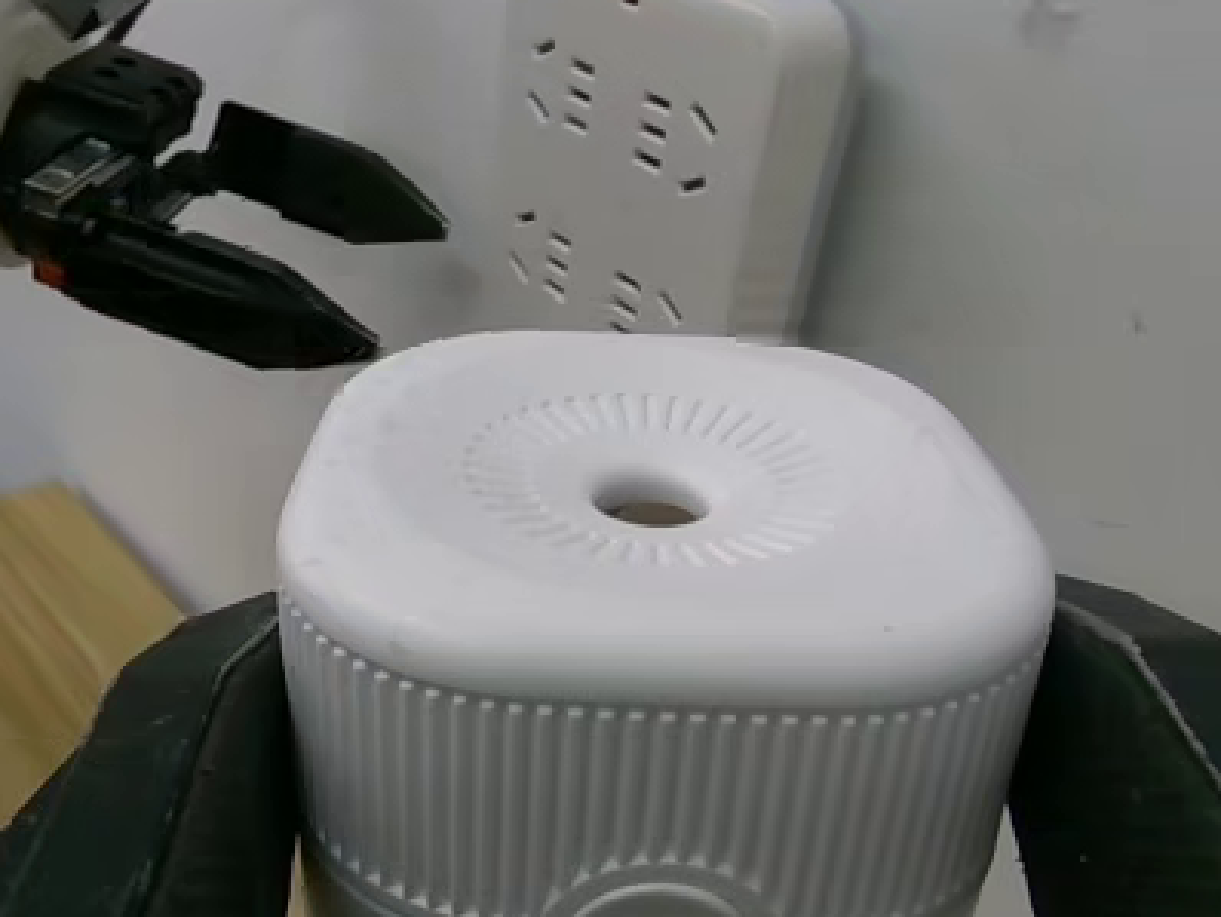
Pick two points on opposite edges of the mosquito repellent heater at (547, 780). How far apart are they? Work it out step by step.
Actual size ≈ 4.9 cm
Edges: (299, 780), (1007, 780)
Size in pixels = 1007 - 299 = 708 px
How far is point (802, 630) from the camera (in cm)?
7.3
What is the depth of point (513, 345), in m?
0.116
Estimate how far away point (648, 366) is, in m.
0.114
